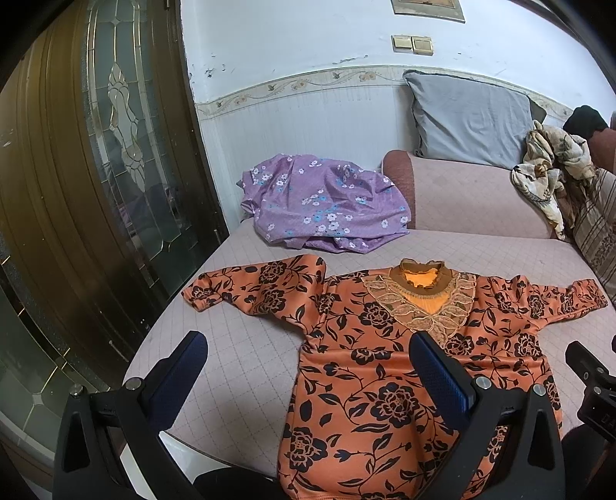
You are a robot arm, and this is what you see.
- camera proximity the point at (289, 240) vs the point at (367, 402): the point at (367, 402)
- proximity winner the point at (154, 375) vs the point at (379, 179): the point at (154, 375)
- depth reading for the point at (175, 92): 0.732 m
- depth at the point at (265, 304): 0.427 m
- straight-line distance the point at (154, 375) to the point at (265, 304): 0.363 m
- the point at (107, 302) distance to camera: 0.585 m
